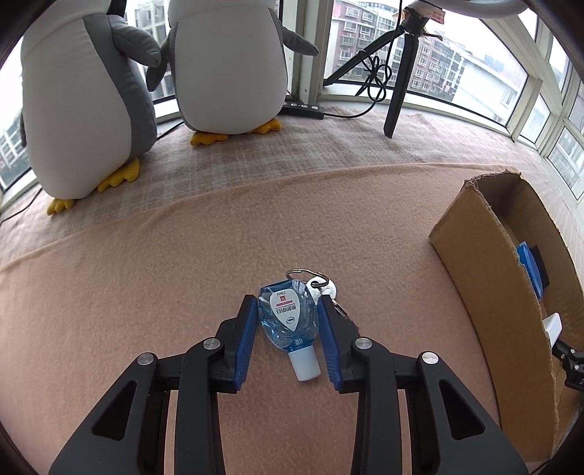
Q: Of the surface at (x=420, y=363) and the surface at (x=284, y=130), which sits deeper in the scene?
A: the surface at (x=284, y=130)
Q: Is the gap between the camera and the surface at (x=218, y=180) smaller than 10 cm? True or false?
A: false
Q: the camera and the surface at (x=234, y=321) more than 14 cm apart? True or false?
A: false
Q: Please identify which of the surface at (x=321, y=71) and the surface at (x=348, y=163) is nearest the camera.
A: the surface at (x=348, y=163)
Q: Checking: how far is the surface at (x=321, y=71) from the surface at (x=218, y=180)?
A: roughly 22.4 cm
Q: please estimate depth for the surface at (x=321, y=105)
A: roughly 28.3 cm
